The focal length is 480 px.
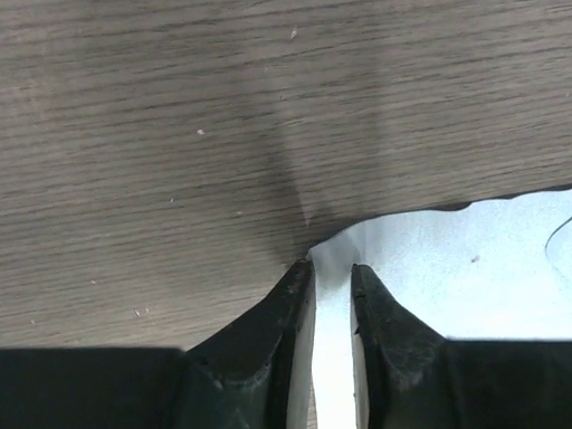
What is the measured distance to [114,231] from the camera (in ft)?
0.442

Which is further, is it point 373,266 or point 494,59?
point 373,266

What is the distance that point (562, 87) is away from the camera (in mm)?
124

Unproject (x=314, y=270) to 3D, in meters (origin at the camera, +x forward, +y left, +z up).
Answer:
(0.151, -0.009, -0.018)

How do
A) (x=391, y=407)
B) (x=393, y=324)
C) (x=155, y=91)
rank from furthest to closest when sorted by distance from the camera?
(x=155, y=91) > (x=393, y=324) > (x=391, y=407)

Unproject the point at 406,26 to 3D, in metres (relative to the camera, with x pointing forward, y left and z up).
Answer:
(0.111, -0.029, 0.045)

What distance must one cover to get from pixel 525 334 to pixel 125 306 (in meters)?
0.146

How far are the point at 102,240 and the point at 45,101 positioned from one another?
40 millimetres

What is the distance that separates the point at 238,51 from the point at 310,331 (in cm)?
7.1

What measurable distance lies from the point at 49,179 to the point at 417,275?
110 mm

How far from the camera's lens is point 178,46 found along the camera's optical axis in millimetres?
109

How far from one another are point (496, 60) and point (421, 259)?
6.5cm

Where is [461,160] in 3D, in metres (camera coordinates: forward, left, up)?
(0.134, -0.051, 0.016)

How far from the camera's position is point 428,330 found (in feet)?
0.287

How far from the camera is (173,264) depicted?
143 millimetres

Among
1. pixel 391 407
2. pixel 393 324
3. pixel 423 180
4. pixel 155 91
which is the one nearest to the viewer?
pixel 391 407

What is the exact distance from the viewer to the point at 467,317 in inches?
6.78

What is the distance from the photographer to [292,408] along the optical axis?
0.273 ft

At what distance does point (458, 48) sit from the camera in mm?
116

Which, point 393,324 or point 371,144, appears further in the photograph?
point 371,144

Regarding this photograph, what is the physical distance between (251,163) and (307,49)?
32 mm

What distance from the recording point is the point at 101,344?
0.163m

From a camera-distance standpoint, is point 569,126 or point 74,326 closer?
point 569,126
